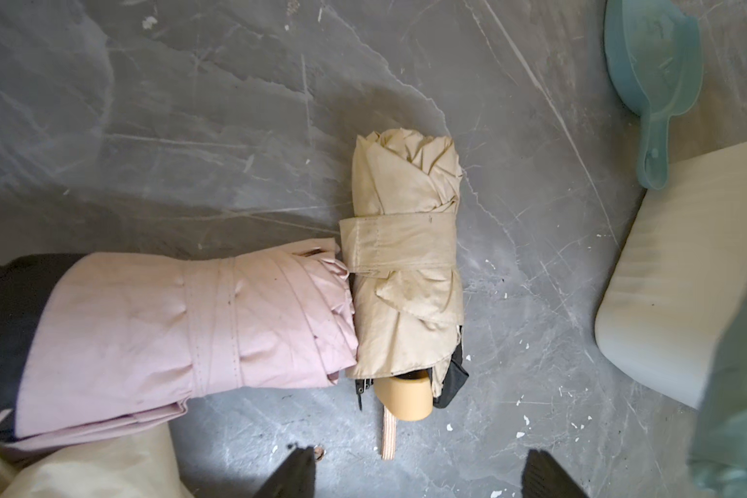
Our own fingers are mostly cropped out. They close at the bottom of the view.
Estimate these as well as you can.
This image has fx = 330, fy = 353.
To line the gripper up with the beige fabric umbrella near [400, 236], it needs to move 7 mm left.
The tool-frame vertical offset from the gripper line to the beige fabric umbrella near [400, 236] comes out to 28 mm up.
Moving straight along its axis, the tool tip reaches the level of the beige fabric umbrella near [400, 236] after 112 mm.
